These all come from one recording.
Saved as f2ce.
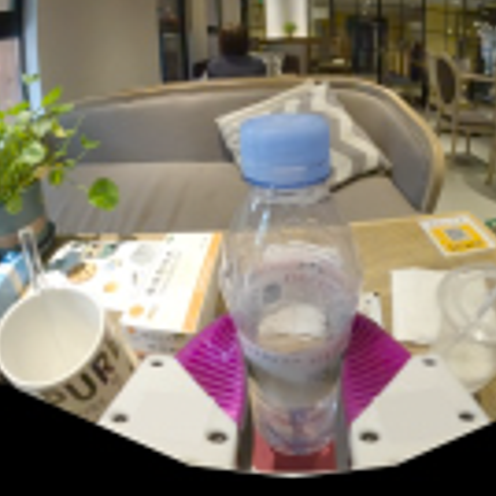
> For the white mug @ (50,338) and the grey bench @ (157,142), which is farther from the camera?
grey bench
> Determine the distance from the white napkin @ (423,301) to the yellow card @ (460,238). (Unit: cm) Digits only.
16.3
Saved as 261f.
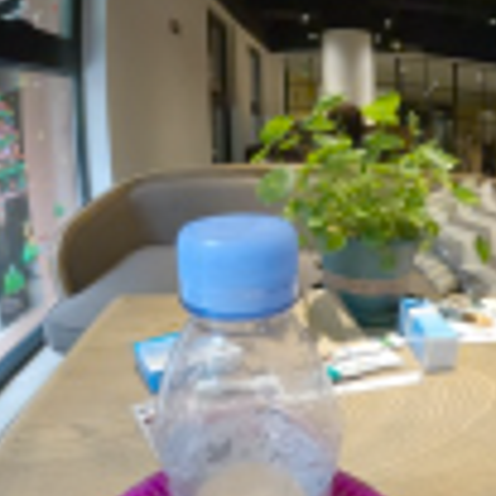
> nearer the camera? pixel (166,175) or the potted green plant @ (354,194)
potted green plant @ (354,194)
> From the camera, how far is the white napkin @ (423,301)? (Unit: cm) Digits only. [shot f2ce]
32.4
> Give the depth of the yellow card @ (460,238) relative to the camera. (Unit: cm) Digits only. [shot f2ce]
40.9
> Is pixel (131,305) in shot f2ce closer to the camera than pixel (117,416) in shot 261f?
yes
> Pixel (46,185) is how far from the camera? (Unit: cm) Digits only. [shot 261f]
145.4
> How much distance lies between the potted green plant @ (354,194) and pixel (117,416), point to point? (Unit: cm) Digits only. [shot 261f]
35.5
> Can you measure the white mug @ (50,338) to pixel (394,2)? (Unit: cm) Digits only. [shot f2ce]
660.5
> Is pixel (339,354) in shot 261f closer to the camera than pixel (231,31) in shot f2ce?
yes
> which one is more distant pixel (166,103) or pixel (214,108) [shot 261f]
pixel (214,108)
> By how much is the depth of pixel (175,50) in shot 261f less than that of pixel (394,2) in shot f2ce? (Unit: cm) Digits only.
156.5
